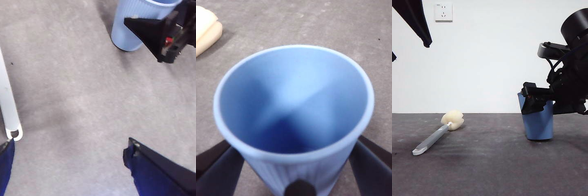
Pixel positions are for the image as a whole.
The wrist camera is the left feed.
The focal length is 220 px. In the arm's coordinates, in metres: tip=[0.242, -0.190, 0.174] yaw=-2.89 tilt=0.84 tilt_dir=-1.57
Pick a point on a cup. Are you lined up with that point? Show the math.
Cup: at (135, 6)
Where the gripper would land, going straight down: (35, 177)
Offset right in the picture ≈ 0.106 m
Offset up in the picture ≈ 0.212 m
Picture right, in the arm's axes = (cos(yaw), sin(yaw)) = (cos(-2.89), sin(-2.89)) = (-0.969, -0.249)
Picture up, in the arm's axes = (-sin(yaw), cos(yaw)) = (0.249, -0.969)
Move = offset right × picture right + offset up × picture up = 0.106 × (-0.969, -0.249) + 0.212 × (0.249, -0.969) = (-0.050, -0.232) m
New position = tip + move = (0.242, -0.190) + (-0.050, -0.232) = (0.192, -0.422) m
Length of the move = √((-0.050)² + (-0.232)²) = 0.237 m
Lined up (within 0.02 m)? 0.237 ≥ 0.02, so no
